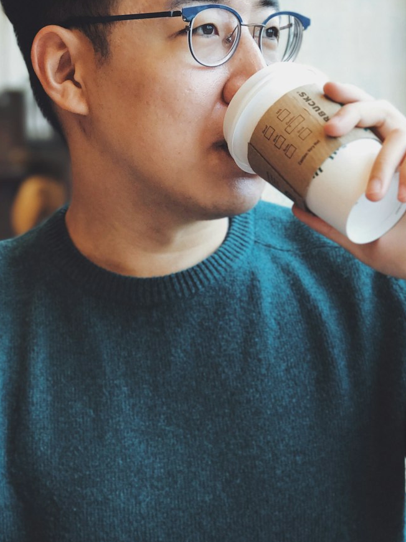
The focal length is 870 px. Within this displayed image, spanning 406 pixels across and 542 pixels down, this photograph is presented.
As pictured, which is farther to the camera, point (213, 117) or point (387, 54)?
point (387, 54)

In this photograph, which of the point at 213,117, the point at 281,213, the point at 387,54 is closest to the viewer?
the point at 213,117

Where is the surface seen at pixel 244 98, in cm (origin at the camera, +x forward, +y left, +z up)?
(83, -4, 16)

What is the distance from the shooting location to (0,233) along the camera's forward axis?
4990 mm

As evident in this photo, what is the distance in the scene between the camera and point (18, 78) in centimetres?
697

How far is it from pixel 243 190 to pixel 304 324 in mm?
191

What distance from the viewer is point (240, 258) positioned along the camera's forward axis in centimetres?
108

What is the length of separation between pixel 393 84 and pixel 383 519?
2.86ft

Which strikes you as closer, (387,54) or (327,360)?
(327,360)

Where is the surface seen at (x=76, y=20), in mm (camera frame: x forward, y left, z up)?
(1062, 155, 306)

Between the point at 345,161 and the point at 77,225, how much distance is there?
1.57 ft

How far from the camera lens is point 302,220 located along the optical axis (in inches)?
34.6

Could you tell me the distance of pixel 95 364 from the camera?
1.04 metres

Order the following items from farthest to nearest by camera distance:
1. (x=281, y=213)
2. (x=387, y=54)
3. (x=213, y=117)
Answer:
(x=387, y=54), (x=281, y=213), (x=213, y=117)

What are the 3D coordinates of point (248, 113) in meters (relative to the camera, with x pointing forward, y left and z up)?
(0.82, -0.04, 0.15)

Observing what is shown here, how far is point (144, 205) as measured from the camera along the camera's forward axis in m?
1.06

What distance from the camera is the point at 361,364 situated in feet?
3.40

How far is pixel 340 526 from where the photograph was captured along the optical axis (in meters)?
1.01

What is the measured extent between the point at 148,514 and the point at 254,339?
234 mm

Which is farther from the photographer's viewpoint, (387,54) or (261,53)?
(387,54)

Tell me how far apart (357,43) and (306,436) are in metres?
0.85

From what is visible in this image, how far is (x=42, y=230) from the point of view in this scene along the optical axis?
1153 millimetres

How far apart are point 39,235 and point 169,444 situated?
1.10ft
